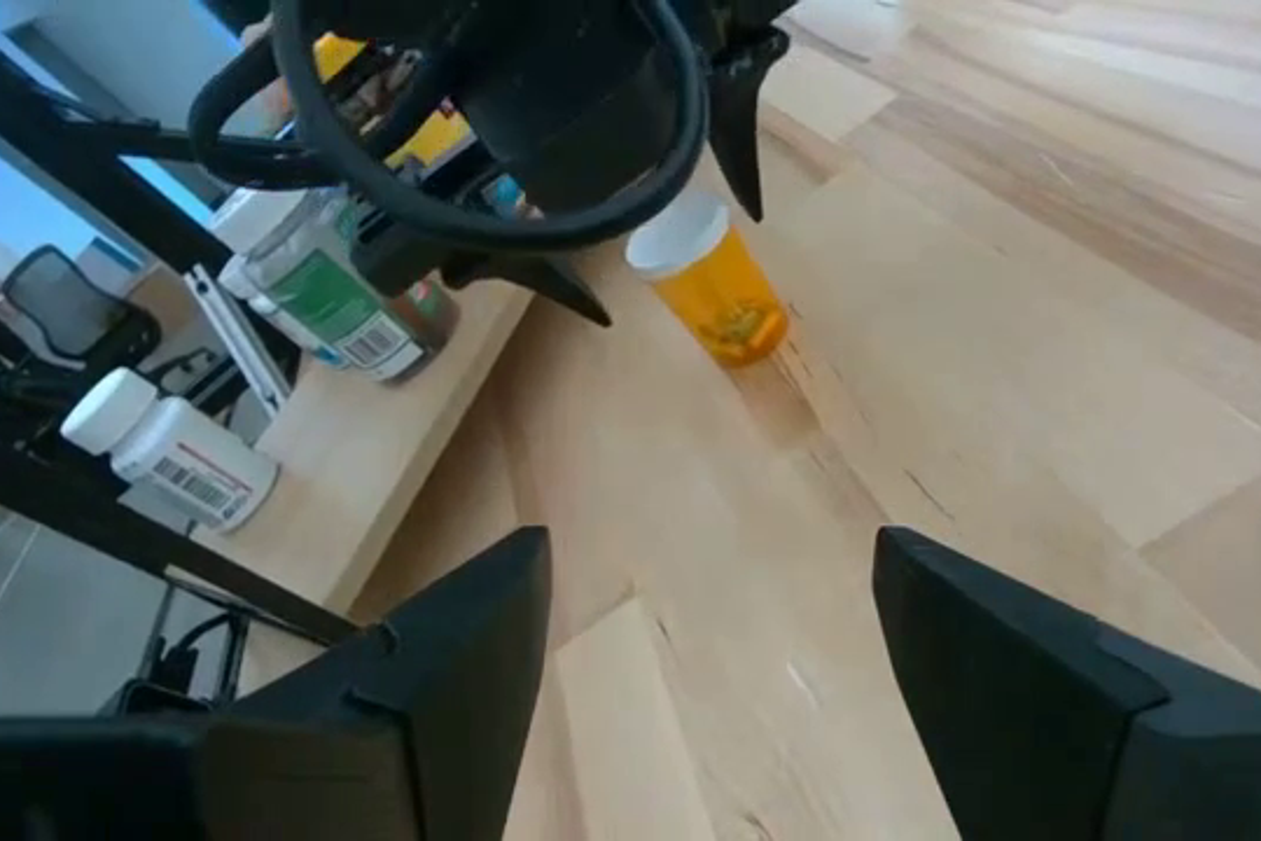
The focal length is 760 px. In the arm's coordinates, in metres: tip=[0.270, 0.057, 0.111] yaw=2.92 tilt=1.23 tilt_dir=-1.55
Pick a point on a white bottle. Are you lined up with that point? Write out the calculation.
White bottle: at (176, 454)
Where the gripper would land, going straight down: (987, 812)
Gap right in the picture ≈ -0.319 m
Gap up in the picture ≈ 0.201 m
Picture right, in the arm's axes = (cos(yaw), sin(yaw)) = (cos(2.92), sin(2.92)) = (-0.976, 0.220)
Picture up, in the arm's axes = (-sin(yaw), cos(yaw)) = (-0.220, -0.976)
Move = gap right · picture right + gap up · picture up = -0.319 · (-0.976, 0.220) + 0.201 · (-0.220, -0.976) = (0.267, -0.266) m
New position = tip + move = (0.270, 0.057) + (0.267, -0.266) = (0.537, -0.209) m
Length of the move = √(0.267² + (-0.266)²) = 0.377 m
Lined up (within 0.02 m)? 0.377 ≥ 0.02, so no
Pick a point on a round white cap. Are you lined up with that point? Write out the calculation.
Round white cap: at (113, 405)
Where the gripper would land, going straight down: (987, 812)
Gap right in the picture ≈ -0.319 m
Gap up in the picture ≈ 0.205 m
Picture right, in the arm's axes = (cos(yaw), sin(yaw)) = (cos(2.92), sin(2.92)) = (-0.976, 0.220)
Picture up, in the arm's axes = (-sin(yaw), cos(yaw)) = (-0.220, -0.976)
Move = gap right · picture right + gap up · picture up = -0.319 · (-0.976, 0.220) + 0.205 · (-0.220, -0.976) = (0.266, -0.270) m
New position = tip + move = (0.270, 0.057) + (0.266, -0.270) = (0.536, -0.213) m
Length of the move = √(0.266² + (-0.270)²) = 0.379 m
Lined up (within 0.02 m)? 0.379 ≥ 0.02, so no
